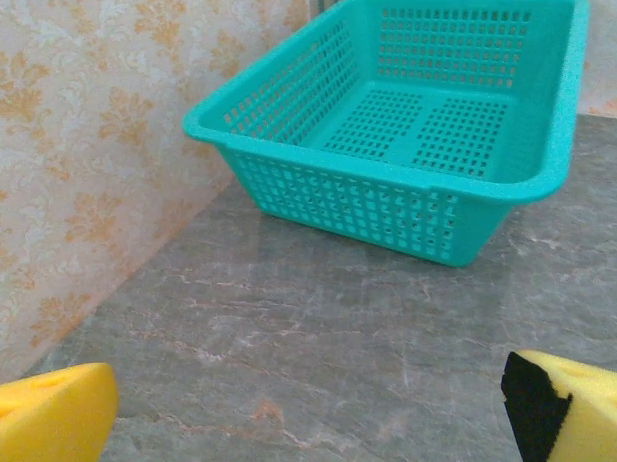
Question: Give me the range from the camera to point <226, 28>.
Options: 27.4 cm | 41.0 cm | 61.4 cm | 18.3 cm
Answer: 41.0 cm

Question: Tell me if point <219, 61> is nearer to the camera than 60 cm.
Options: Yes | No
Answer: Yes

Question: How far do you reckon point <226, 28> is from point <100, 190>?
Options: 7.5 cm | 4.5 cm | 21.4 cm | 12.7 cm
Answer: 21.4 cm

